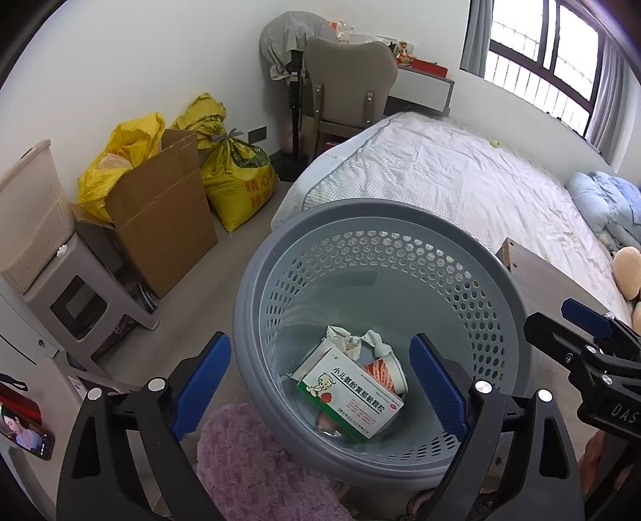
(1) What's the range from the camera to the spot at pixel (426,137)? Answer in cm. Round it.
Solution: It's about 81 centimetres away.
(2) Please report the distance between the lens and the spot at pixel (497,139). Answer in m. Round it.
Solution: Its depth is about 1.18 metres.
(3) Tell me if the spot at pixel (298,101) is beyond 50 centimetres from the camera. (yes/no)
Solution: Yes
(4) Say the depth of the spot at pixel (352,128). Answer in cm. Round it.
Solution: I'd estimate 111 centimetres.
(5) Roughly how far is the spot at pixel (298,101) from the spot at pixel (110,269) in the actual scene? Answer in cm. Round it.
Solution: Close to 130 centimetres.
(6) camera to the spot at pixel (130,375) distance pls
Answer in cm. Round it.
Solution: 65 centimetres or so.
